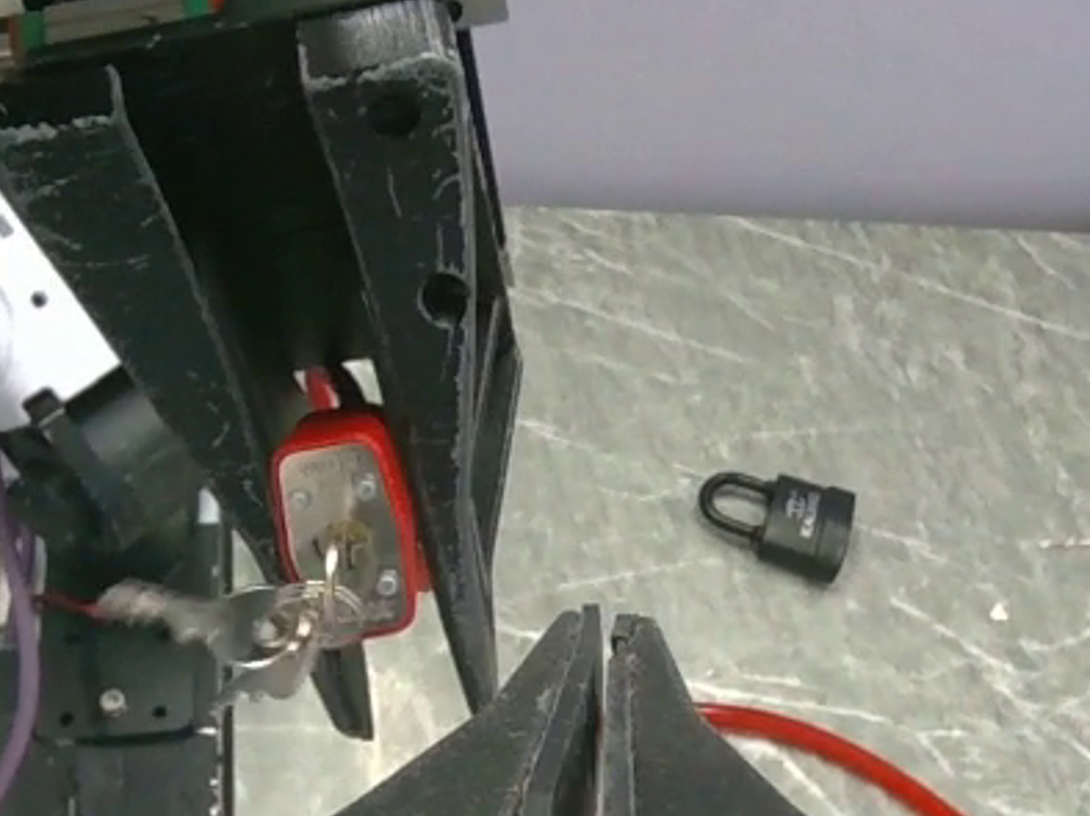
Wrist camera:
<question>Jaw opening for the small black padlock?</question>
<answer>5.1 cm</answer>
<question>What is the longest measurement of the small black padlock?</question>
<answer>8.7 cm</answer>
